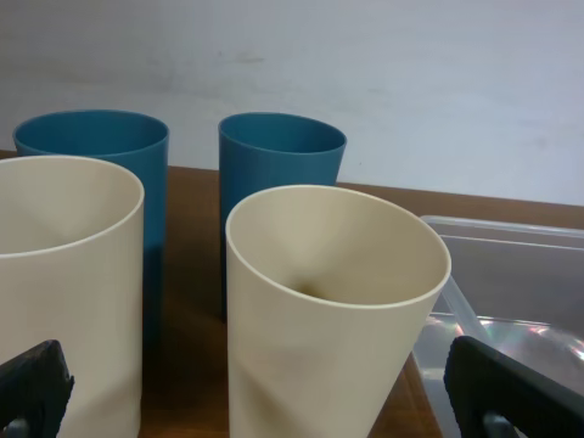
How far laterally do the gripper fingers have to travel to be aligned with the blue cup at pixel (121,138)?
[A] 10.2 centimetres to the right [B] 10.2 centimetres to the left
B

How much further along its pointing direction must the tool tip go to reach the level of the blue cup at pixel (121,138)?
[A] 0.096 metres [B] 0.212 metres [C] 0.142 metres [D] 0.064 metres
B

